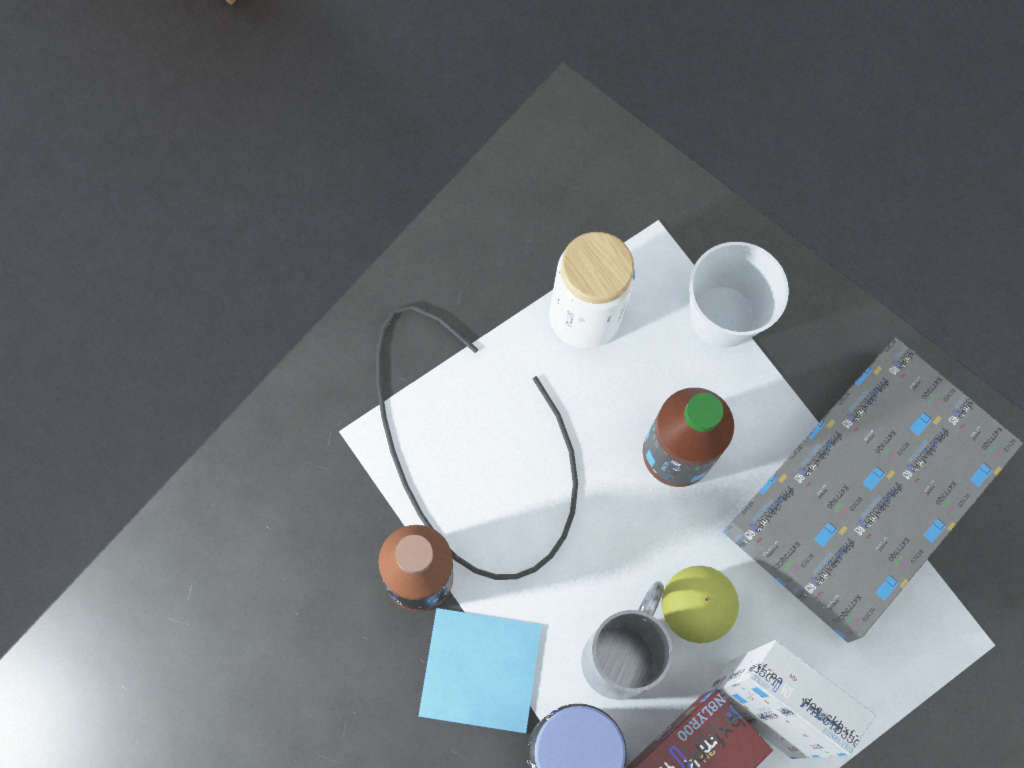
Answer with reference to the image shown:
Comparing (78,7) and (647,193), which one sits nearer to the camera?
(647,193)

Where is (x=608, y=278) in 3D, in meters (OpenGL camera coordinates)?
(0.083, 0.090, -1.153)

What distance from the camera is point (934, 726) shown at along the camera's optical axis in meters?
1.190

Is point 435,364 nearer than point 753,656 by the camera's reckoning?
No

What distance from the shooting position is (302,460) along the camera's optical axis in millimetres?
1239

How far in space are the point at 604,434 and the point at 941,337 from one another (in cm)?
124.0

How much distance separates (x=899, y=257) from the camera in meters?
2.342

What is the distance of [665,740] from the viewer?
1.105 m

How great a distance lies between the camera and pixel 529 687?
46.55 inches

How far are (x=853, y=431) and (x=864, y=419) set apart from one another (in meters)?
0.016

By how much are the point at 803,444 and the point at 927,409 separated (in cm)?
12.0

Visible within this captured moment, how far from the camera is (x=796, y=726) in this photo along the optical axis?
3.418 ft

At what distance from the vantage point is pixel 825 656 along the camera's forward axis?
120.2cm

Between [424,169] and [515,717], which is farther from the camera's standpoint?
[424,169]

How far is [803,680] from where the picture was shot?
101.2 centimetres

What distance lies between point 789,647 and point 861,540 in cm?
11.6

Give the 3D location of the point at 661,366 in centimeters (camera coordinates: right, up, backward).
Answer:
(14.1, 1.7, -127.4)

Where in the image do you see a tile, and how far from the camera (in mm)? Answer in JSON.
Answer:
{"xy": [480, 670], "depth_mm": 1185}
